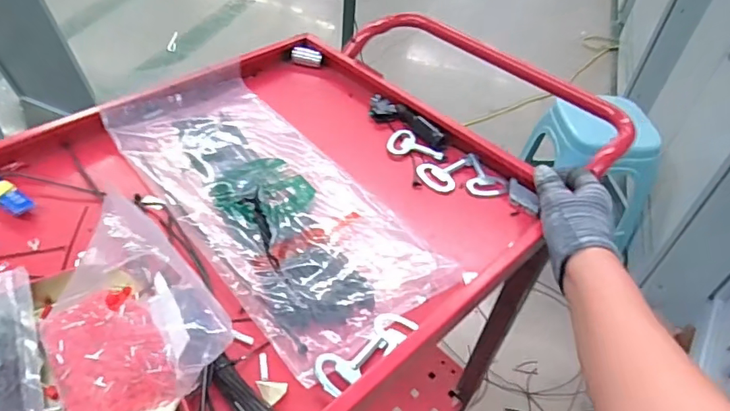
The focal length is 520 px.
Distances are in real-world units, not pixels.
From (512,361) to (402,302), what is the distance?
1.086 m

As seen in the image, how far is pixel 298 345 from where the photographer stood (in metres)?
0.387

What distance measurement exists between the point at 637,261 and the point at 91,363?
1.620 metres

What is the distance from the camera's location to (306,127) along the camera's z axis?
0.611 m

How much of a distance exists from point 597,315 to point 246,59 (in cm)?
48.6

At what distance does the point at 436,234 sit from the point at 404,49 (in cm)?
203.9

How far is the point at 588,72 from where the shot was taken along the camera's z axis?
267.0cm

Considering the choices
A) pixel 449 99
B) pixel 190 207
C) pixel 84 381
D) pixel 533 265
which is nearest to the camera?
pixel 84 381

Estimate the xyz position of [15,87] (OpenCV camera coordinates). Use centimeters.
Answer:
(-140.0, -47.4, 207.2)

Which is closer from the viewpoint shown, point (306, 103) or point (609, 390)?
point (609, 390)

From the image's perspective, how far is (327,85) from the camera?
655 mm

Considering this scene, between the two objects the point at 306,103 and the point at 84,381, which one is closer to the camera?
the point at 84,381

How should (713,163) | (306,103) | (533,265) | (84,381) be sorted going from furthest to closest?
(713,163), (306,103), (533,265), (84,381)

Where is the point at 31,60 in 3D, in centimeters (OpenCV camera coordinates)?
(-133.8, -58.0, 207.4)

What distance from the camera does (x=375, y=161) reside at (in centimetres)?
56.8

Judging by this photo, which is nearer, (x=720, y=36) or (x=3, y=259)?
(x=3, y=259)

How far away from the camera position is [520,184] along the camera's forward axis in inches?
21.06

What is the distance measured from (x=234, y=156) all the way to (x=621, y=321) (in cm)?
38.4

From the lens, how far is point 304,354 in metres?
0.386

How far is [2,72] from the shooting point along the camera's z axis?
2031 millimetres

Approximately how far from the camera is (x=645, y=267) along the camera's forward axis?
1537 mm

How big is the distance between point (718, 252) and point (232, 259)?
131.7 centimetres

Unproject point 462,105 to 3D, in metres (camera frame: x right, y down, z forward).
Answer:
(0.447, -0.456, 2.361)
